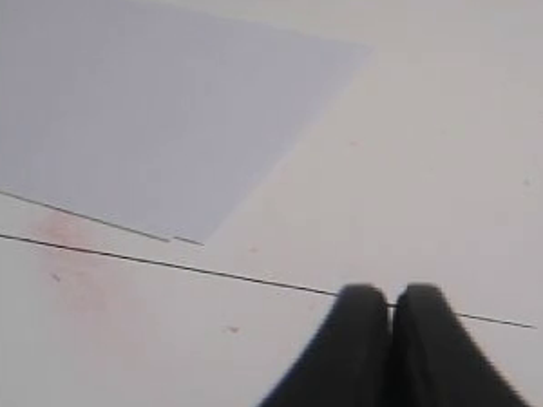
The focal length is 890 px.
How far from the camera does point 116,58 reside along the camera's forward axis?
21.99 inches

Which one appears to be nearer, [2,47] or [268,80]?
[268,80]

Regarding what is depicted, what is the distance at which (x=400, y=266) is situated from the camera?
0.394 m

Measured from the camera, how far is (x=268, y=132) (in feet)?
1.594

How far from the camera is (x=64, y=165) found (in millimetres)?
469

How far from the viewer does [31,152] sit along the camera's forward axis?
0.479 meters

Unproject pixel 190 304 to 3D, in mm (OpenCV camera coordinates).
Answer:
(-33, 42, 383)

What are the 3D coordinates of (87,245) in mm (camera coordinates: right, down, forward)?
(-82, 18, 418)

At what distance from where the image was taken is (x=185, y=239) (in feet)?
1.370

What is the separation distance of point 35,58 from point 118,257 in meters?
0.204

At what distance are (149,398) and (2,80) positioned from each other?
10.50 inches

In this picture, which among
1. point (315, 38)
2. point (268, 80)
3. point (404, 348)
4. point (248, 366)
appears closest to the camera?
point (404, 348)

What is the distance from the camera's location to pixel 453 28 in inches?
22.80

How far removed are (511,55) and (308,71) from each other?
13.0 cm

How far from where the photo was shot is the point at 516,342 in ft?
1.165

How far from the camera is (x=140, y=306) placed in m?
0.384

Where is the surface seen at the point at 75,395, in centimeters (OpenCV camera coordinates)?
(-7.2, 7.1, 34.9)

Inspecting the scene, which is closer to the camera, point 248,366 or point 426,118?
point 248,366

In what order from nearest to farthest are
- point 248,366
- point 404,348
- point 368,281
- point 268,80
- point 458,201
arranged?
1. point 404,348
2. point 248,366
3. point 368,281
4. point 458,201
5. point 268,80

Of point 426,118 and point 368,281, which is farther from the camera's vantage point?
point 426,118

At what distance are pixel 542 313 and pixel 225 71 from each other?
257 mm

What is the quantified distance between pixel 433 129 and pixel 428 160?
30 millimetres

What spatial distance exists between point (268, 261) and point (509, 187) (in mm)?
129
